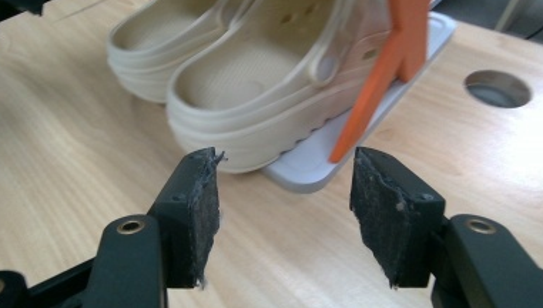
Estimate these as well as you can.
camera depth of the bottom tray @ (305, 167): 22 cm
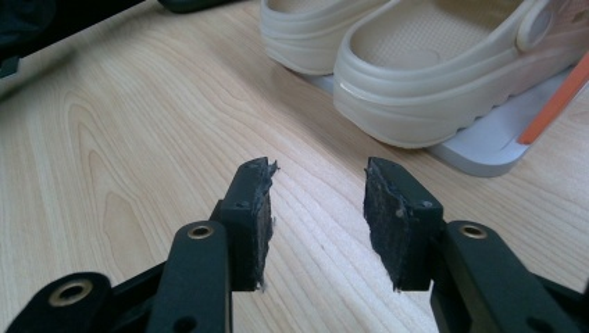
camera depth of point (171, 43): 35 cm
